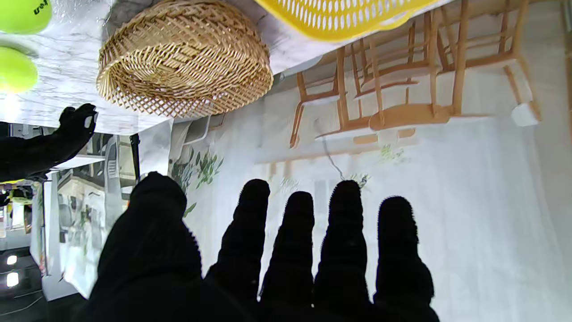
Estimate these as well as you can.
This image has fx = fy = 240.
### Find the distance between pixel (440, 201) and the camera. Report lengths in centimetres.
54.0 centimetres

### closer to camera: pixel (279, 91) or pixel (450, 173)?
Pixel (450, 173)

### Determine whether pixel (277, 104) or pixel (293, 64) is closer to the camera.
Pixel (293, 64)

